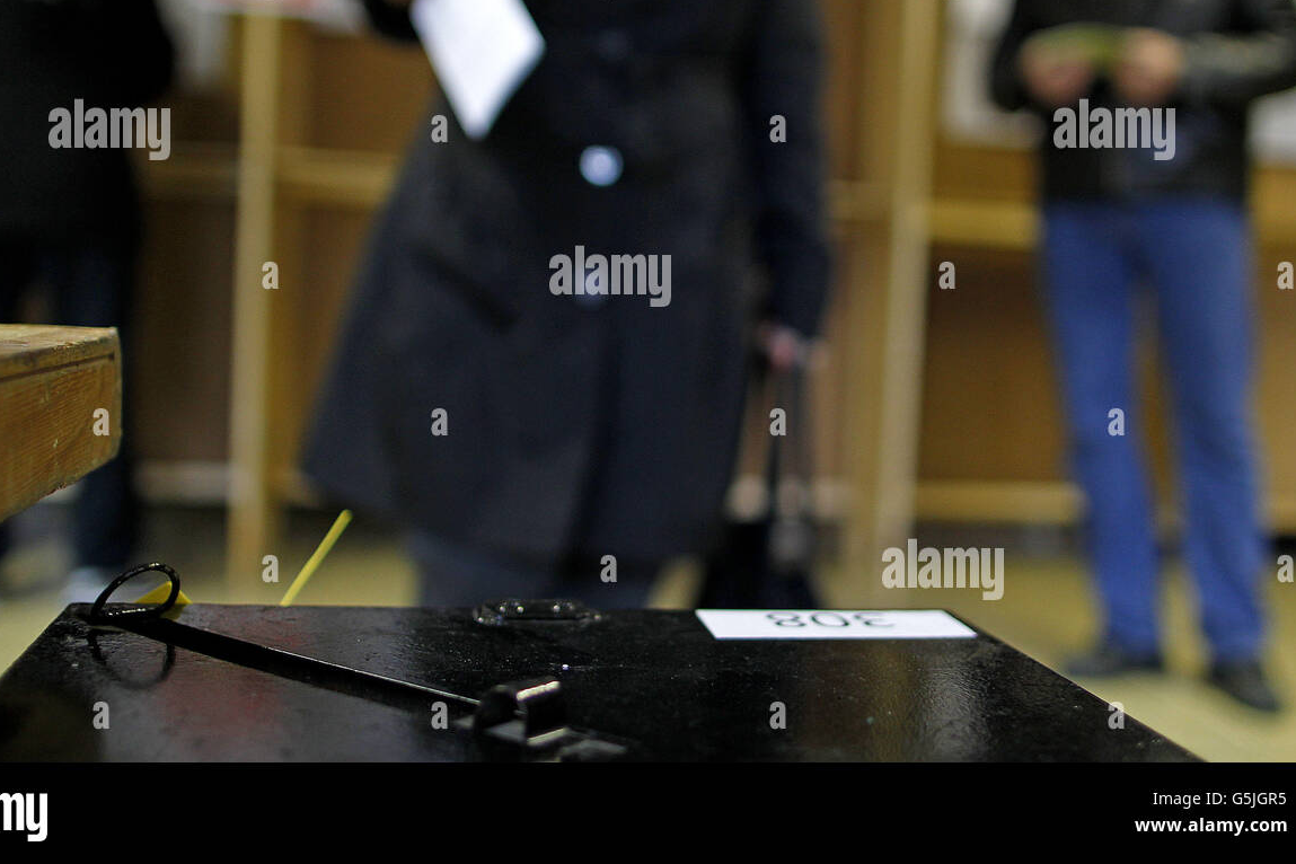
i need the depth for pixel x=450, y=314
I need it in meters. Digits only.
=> 2.606
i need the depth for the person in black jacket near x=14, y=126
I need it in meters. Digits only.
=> 3.612
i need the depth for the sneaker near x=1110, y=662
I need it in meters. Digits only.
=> 3.493
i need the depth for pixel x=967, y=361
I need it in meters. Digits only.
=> 4.837
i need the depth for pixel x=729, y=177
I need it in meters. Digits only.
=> 2.677
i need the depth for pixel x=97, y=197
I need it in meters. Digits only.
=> 3.719
